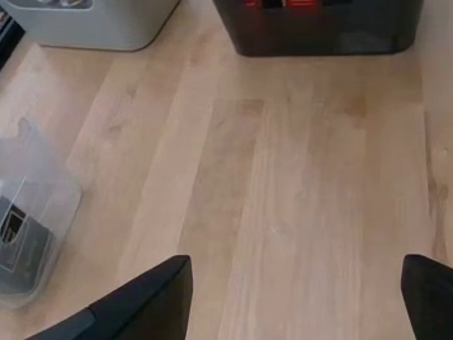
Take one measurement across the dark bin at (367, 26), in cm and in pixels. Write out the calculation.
True size ≈ 17.4 cm
Opposite edges: (221, 15), (419, 15)
Apparent size = 419 − 221 = 198 px
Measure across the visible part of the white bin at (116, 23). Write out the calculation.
True size ≈ 18.7 cm
Opposite edges: (8, 12), (170, 12)
Apparent size = 170 − 8 = 162 px
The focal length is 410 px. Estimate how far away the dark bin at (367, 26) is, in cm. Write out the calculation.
Depth = focal length × true size ÷ apparent size = 410 × 17.4 ÷ 198 = 36.0 cm
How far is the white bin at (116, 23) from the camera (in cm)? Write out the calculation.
Depth = focal length × true size ÷ apparent size = 410 × 18.7 ÷ 162 = 47.3 cm
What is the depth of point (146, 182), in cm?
36.5
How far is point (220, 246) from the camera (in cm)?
31.6
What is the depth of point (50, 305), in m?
0.32
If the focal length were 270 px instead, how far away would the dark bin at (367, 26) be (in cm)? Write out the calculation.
Depth = focal length × true size ÷ apparent size = 270 × 17.4 ÷ 198 = 23.7 cm
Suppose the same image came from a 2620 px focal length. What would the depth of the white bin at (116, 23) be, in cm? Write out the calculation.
Depth = focal length × true size ÷ apparent size = 2620 × 18.7 ÷ 162 = 302.4 cm
